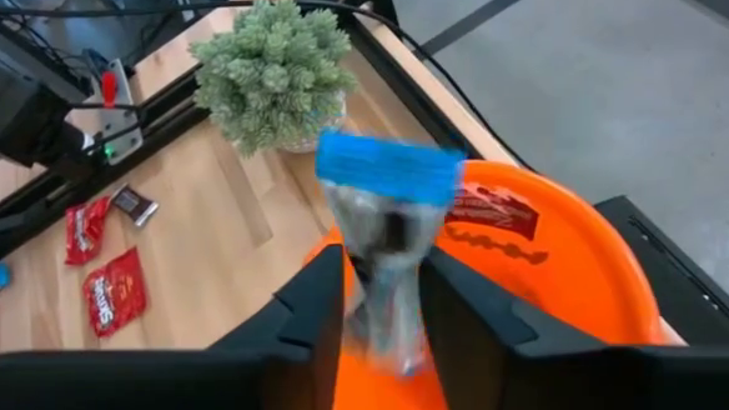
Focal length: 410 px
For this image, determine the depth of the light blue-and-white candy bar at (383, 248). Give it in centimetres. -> Approximately 9.9 cm.
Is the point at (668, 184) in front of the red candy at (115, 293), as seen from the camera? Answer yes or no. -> No
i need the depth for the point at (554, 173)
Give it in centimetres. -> Depth: 119.2 cm.
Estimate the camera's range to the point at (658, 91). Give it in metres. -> Depth: 1.199 m.
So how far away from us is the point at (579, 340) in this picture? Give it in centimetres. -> The depth is 6.3 cm.
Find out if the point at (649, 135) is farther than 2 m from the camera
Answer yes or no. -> No
